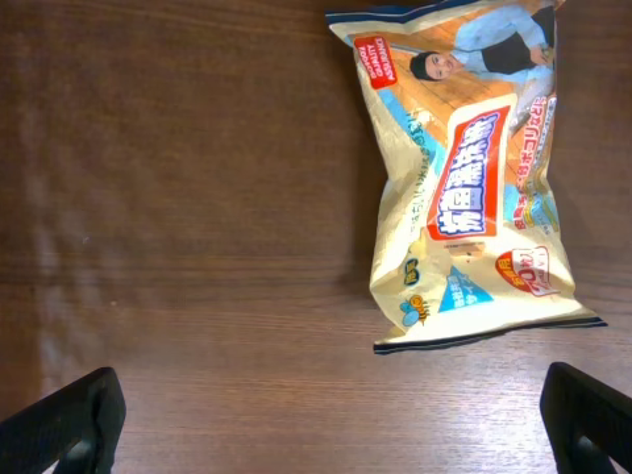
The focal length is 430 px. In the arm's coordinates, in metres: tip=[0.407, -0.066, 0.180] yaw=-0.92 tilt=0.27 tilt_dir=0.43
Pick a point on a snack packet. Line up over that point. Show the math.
Snack packet: at (470, 281)
Where the gripper would land: (318, 234)
Gap right in the picture ~ 0.090 m
Gap up in the picture ~ -0.022 m
Picture right, in the arm's axes = (cos(yaw), sin(yaw)) = (cos(-0.92), sin(-0.92)) = (0.606, -0.796)
Picture up, in the arm's axes = (-sin(yaw), cos(yaw)) = (0.796, 0.606)
Move = gap right * picture right + gap up * picture up = 0.090 * (0.606, -0.796) + (-0.022) * (0.796, 0.606) = (0.037, -0.085) m
Goal = tip + move = (0.407, -0.066) + (0.037, -0.085) = (0.444, -0.151) m
Distance to move = sqrt(0.037**2 + (-0.085)**2) = 0.093 m
Lined up before the move (within 0.02 m)? 0.093 >= 0.02, so no
